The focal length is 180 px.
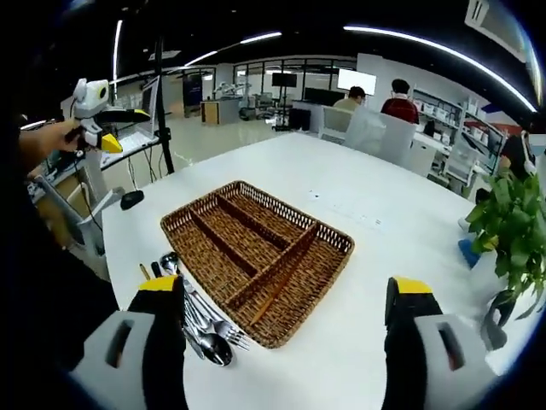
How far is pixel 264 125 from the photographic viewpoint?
4781 mm

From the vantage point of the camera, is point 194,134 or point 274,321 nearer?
point 274,321

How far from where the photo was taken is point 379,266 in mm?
330

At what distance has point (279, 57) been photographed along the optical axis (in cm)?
493.8

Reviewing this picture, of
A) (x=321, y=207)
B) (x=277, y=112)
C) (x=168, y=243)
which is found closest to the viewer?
(x=168, y=243)

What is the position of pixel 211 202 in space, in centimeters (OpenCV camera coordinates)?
(-19.0, 0.9, 44.6)

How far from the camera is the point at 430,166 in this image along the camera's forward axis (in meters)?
1.958

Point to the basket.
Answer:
(257, 255)

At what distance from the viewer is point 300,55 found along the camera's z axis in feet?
15.566

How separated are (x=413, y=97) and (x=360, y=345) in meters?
5.226

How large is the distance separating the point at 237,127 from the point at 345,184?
4.541 m

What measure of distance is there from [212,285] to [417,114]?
7.828 ft

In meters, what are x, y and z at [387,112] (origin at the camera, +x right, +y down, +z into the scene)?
(1.177, -0.984, 1.614)

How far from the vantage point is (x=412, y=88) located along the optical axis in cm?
309.1

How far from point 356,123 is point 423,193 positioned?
65.6 cm

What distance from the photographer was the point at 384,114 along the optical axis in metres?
0.904

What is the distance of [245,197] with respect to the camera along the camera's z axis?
504 mm

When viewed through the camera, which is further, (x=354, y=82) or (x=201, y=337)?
(x=354, y=82)
